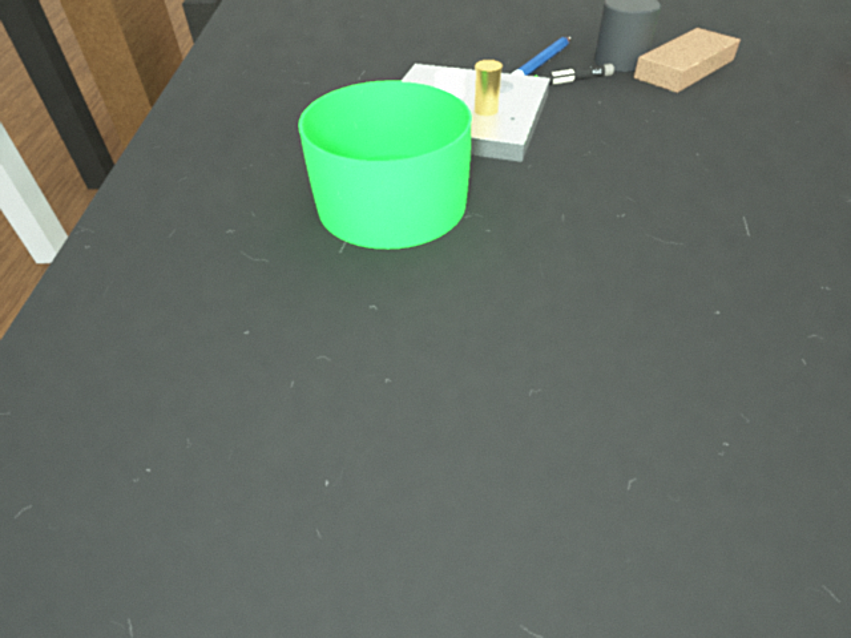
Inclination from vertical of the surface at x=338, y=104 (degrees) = 0
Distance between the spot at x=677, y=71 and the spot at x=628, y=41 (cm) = 6
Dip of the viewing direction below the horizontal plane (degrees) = 46
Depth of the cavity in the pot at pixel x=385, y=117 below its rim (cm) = 6
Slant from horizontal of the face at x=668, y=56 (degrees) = 0
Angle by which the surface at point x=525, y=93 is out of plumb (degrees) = 90
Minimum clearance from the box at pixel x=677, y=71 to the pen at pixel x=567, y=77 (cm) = 2
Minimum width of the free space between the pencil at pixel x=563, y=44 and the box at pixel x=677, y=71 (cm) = 8
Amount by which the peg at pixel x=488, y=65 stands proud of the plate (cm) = 4
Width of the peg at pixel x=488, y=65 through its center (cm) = 2
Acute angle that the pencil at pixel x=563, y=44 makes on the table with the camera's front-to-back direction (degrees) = 36
